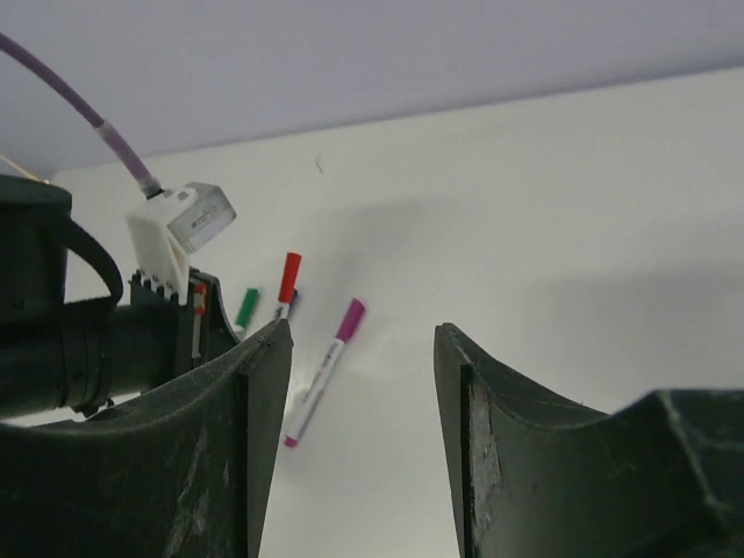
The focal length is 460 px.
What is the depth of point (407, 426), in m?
0.365
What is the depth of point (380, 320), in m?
0.419
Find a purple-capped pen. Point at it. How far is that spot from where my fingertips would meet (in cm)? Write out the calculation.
Where the fingertips would meet: pixel (371, 327), depth ≈ 14.9 cm
Purple-capped pen: pixel (347, 328), depth ≈ 41.6 cm
Ahead = object depth - fingertip depth = 41.6 - 14.9 = 26.7 cm
Right of the fingertips ≈ -2.8 cm
Down from the fingertips ≈ 3.1 cm
Distance = sqrt(ahead^2 + right^2 + down^2) = sqrt(26.7^2 + (-2.8)^2 + 3.1^2) = 27.0 cm
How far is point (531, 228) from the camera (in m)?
0.419
